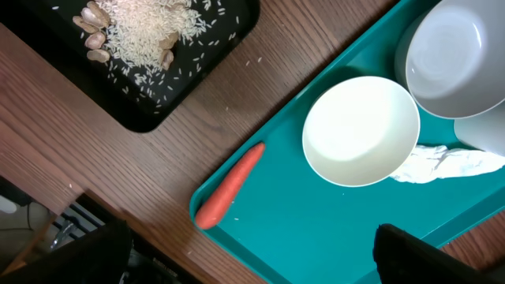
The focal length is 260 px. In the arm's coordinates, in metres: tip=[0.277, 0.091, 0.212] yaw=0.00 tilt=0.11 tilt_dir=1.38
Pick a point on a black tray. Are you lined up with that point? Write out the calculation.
Black tray: at (43, 26)
Going straight down, the gripper lands at: (248, 106)
Gap right in the image ≈ -0.216 m
Gap up in the image ≈ 0.086 m
Image right, in the arm's axes = (cos(yaw), sin(yaw)) = (cos(0.00), sin(0.00)) = (1.000, 0.000)
Image up, in the arm's axes = (-sin(yaw), cos(yaw)) = (0.000, 1.000)
Move = gap right · image right + gap up · image up = -0.216 · (1.000, 0.000) + 0.086 · (0.000, 1.000) = (-0.216, 0.086) m
Target = tip + move = (0.277, 0.091) + (-0.216, 0.086) = (0.061, 0.177) m
Distance to move = √((-0.216)² + 0.086²) = 0.232 m
Lined up (within 0.02 m)? 0.232 ≥ 0.02, so no
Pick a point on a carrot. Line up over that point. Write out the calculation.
Carrot: at (213, 210)
Going straight down, the gripper lands at: (248, 106)
Gap right in the image ≈ -0.043 m
Gap up in the image ≈ -0.123 m
Image right, in the arm's axes = (cos(yaw), sin(yaw)) = (cos(0.00), sin(0.00)) = (1.000, 0.000)
Image up, in the arm's axes = (-sin(yaw), cos(yaw)) = (0.000, 1.000)
Move = gap right · image right + gap up · image up = -0.043 · (1.000, 0.000) + (-0.123) · (0.000, 1.000) = (-0.043, -0.123) m
Target = tip + move = (0.277, 0.091) + (-0.043, -0.123) = (0.234, -0.032) m
Distance to move = √((-0.043)² + (-0.123)²) = 0.130 m
Lined up already (within 0.02 m)? 0.130 ≥ 0.02, so no
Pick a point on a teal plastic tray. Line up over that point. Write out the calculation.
Teal plastic tray: at (301, 235)
Going straight down, the gripper lands at: (248, 106)
Gap right in the image ≈ 0.075 m
Gap up in the image ≈ -0.185 m
Image right, in the arm's axes = (cos(yaw), sin(yaw)) = (cos(0.00), sin(0.00)) = (1.000, 0.000)
Image up, in the arm's axes = (-sin(yaw), cos(yaw)) = (0.000, 1.000)
Move = gap right · image right + gap up · image up = 0.075 · (1.000, 0.000) + (-0.185) · (0.000, 1.000) = (0.075, -0.185) m
Target = tip + move = (0.277, 0.091) + (0.075, -0.185) = (0.352, -0.094) m
Distance to move = √(0.075² + (-0.185)²) = 0.200 m
Lined up already (within 0.02 m)? 0.200 ≥ 0.02, so no
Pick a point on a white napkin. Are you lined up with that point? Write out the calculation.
White napkin: at (434, 162)
Going straight down, the gripper lands at: (248, 106)
Gap right in the image ≈ 0.225 m
Gap up in the image ≈ -0.062 m
Image right, in the arm's axes = (cos(yaw), sin(yaw)) = (cos(0.00), sin(0.00)) = (1.000, 0.000)
Image up, in the arm's axes = (-sin(yaw), cos(yaw)) = (0.000, 1.000)
Move = gap right · image right + gap up · image up = 0.225 · (1.000, 0.000) + (-0.062) · (0.000, 1.000) = (0.225, -0.062) m
Target = tip + move = (0.277, 0.091) + (0.225, -0.062) = (0.502, 0.029) m
Distance to move = √(0.225² + (-0.062)²) = 0.233 m
Lined up (within 0.02 m)? 0.233 ≥ 0.02, so no
